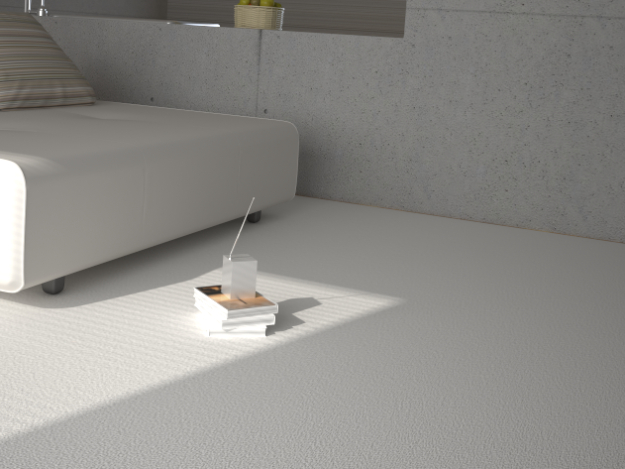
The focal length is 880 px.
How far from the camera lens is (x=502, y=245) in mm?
4484

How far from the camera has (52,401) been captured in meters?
2.34

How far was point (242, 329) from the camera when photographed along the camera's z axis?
2.90m

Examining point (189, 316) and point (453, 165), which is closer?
point (189, 316)

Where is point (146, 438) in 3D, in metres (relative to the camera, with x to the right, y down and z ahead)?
(-0.40, 0.49, 2.17)

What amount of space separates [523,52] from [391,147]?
3.09ft

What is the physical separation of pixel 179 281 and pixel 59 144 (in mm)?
705

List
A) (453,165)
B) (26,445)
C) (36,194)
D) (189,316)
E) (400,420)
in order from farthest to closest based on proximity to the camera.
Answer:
(453,165), (189,316), (36,194), (400,420), (26,445)

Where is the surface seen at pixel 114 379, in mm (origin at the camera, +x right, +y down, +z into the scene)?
(-553, 399, 2503)

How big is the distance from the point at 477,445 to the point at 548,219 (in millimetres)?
2830

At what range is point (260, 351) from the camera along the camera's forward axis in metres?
2.79

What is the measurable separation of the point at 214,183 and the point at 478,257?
130cm

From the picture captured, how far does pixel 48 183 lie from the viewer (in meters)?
2.92

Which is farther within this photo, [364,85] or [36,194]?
[364,85]

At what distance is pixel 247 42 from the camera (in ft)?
17.8

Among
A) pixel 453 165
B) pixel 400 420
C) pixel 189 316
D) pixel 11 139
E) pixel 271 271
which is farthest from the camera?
pixel 453 165

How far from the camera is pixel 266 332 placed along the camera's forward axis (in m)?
2.96

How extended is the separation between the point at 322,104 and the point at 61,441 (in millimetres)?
3485

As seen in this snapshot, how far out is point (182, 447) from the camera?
7.03ft

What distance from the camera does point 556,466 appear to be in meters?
2.19

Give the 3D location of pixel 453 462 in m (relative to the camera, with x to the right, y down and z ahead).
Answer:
(0.33, 0.54, 2.17)

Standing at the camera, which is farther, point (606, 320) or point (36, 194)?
point (606, 320)

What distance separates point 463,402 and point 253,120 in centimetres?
250
